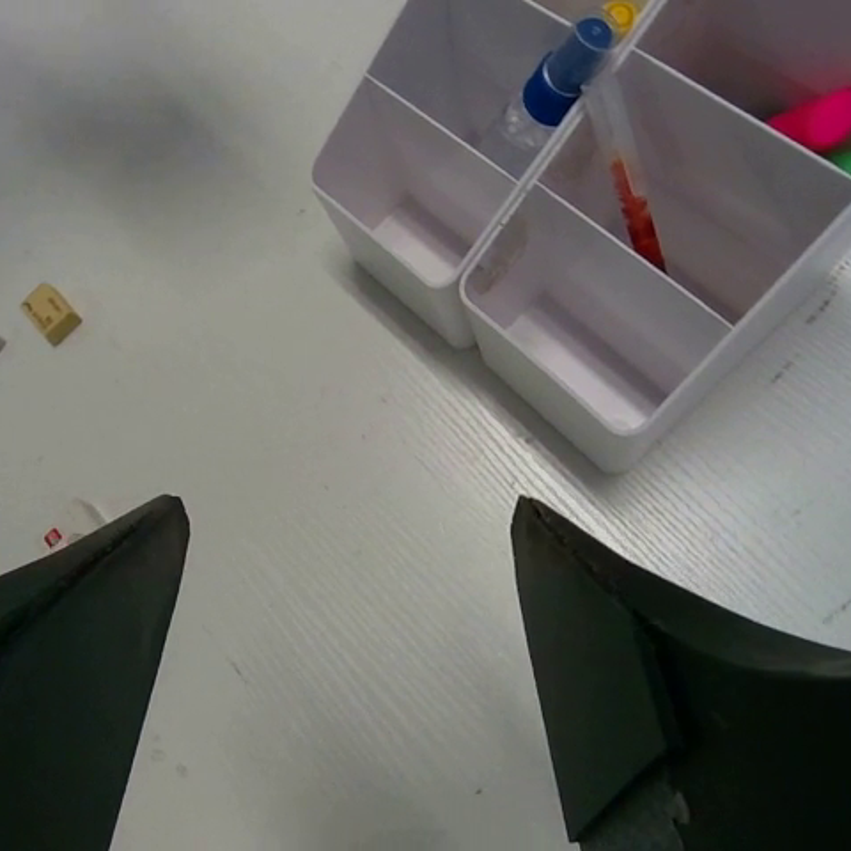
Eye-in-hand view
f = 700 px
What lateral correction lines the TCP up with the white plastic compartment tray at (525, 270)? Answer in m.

Close to 0.072 meters right.

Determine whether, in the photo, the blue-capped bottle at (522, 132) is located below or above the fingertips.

The blue-capped bottle at (522, 132) appears above the fingertips in the photo.

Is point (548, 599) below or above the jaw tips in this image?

In the image, point (548, 599) is below the jaw tips.

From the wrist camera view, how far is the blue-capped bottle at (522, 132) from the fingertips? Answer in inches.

Estimated at 8.0 inches.

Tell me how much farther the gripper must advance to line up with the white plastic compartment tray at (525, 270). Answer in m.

I'd say 0.174 meters.

